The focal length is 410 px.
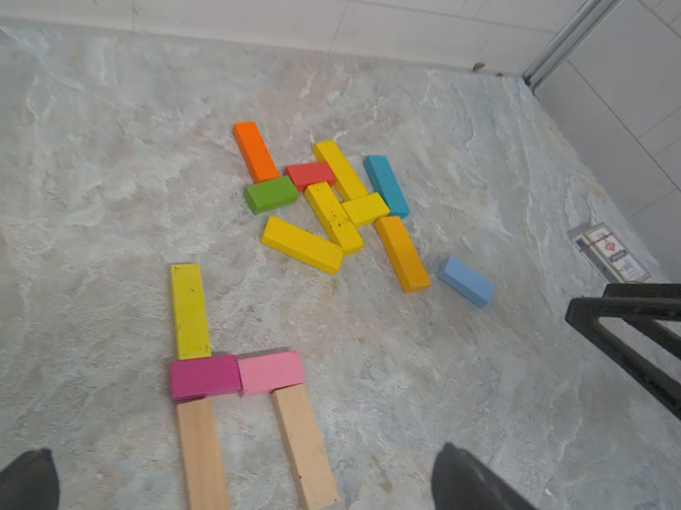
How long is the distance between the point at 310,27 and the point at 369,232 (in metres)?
0.341

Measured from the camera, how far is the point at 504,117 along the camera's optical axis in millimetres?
748

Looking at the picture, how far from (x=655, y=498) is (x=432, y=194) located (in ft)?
1.178

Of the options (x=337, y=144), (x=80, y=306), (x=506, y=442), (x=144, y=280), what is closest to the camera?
(x=80, y=306)

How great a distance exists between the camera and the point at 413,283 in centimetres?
47.5

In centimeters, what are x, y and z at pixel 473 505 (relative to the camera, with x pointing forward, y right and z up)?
(9.0, 2.4, -4.5)

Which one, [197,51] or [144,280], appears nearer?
[144,280]

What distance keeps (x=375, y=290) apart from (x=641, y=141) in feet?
1.855

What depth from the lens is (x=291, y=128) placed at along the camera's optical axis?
52.9 cm

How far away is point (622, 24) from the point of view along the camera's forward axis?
0.771 meters

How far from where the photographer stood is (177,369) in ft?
1.058

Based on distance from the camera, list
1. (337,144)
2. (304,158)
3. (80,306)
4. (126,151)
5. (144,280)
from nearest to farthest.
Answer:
(80,306) < (144,280) < (126,151) < (304,158) < (337,144)

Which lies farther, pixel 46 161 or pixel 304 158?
pixel 304 158

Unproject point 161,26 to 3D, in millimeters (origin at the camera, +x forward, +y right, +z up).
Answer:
(528, -256, 310)

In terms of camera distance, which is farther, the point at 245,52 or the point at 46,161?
the point at 245,52

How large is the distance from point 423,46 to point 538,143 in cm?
24.1

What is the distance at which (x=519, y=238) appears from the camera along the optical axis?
605 mm

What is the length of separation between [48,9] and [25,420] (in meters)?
0.484

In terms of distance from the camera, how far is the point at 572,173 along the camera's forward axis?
0.740 metres

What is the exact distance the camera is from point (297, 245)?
1.412 feet

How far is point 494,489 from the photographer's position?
88mm

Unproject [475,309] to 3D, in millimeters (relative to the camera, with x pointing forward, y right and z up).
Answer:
(510, 144, -57)

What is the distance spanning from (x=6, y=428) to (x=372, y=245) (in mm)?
383
